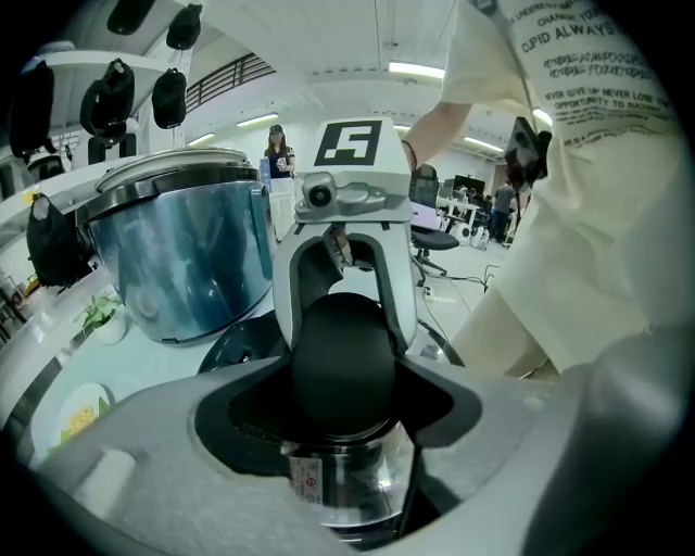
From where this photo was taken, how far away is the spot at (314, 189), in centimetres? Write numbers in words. twelve centimetres
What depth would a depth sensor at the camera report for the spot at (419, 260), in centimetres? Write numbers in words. one hundred sixty-four centimetres
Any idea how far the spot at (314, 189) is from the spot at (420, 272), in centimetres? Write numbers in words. one hundred sixty-four centimetres
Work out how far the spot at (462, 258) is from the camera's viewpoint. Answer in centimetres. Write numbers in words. two hundred thirteen centimetres
